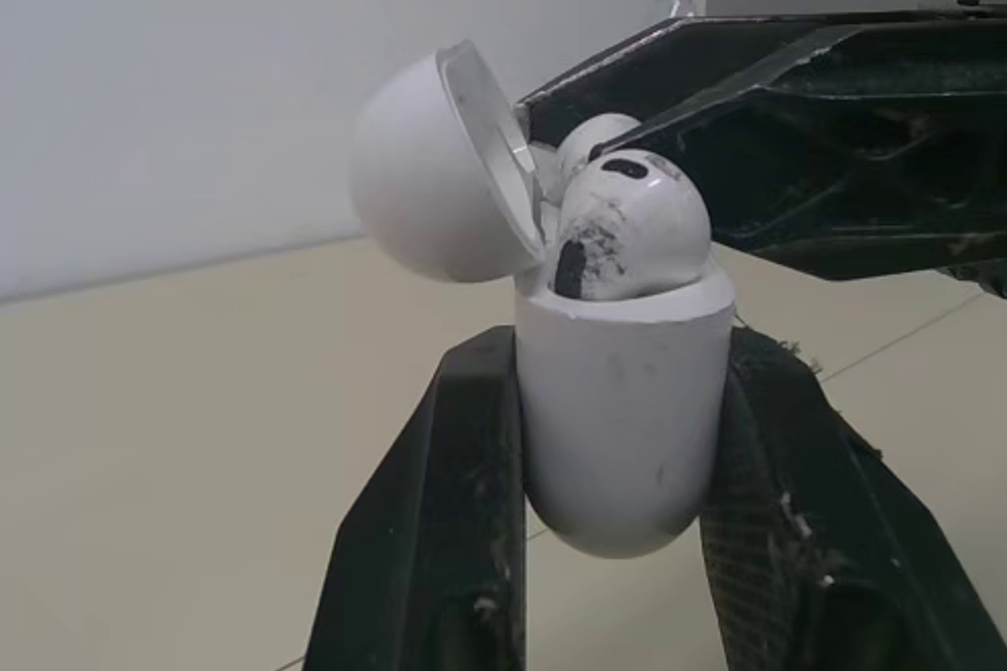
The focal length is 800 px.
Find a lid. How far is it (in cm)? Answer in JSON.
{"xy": [442, 165], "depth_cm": 6.6}
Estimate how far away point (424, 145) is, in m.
0.07
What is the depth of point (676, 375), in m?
0.07
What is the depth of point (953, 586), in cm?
6.0
